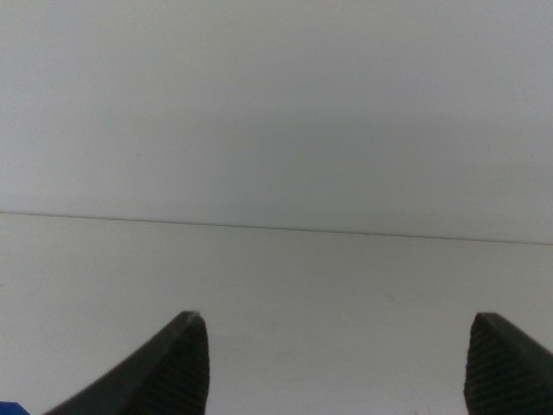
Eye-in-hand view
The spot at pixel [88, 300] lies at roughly 24.0 inches from the camera.
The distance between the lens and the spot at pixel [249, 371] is 20.7 inches.
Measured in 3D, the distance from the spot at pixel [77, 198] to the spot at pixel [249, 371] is 14.3 inches.
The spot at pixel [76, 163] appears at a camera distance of 26.9 inches.
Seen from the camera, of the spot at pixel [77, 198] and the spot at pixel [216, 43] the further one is the spot at pixel [77, 198].
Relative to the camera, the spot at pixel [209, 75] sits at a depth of 21.9 inches.
